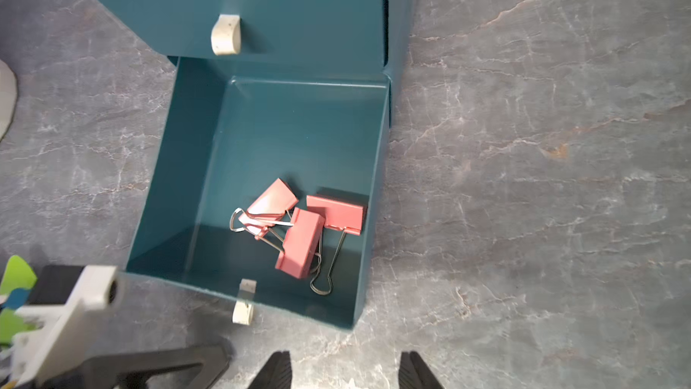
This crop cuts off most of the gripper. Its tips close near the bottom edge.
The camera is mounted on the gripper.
Along where the gripper points, the separation between its tips and the pink binder clip at (x=344, y=215) is 13.9cm.
